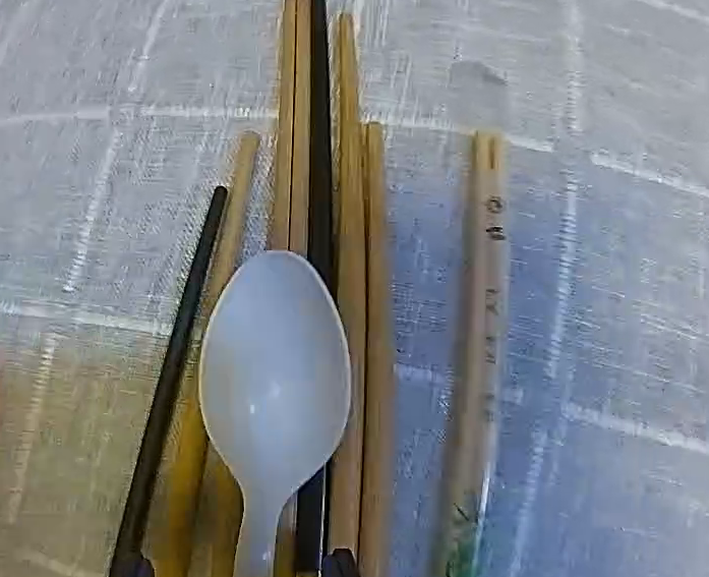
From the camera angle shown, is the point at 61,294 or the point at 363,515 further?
the point at 61,294

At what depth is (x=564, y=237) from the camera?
162mm

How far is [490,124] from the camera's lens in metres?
0.17

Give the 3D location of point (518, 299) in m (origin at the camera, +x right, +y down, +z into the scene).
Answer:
(0.042, 0.002, 0.158)

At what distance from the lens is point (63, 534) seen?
5.93 inches

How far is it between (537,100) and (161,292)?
123mm

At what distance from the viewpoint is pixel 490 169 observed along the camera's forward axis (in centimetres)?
16.6

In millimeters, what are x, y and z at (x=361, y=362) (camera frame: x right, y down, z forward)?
(2, 18, 152)

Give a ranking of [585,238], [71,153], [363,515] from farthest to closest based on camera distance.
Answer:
[71,153]
[585,238]
[363,515]

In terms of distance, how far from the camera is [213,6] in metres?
0.20

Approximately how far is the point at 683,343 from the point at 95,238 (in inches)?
6.68

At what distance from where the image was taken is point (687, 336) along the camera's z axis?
0.15 m

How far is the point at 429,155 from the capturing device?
0.17 m

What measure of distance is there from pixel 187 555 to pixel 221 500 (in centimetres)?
1.7

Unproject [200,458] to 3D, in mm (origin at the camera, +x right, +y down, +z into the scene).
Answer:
(-39, 43, 153)

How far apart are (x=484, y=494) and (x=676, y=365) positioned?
62mm

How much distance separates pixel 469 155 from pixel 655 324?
67 mm

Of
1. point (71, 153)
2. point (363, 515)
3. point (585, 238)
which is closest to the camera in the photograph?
point (363, 515)

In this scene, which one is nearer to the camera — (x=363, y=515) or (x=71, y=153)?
(x=363, y=515)

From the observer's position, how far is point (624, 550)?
0.442 ft

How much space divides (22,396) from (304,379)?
0.303ft

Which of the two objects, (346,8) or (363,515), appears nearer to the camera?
(363,515)

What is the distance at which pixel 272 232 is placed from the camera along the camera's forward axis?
17.0 cm
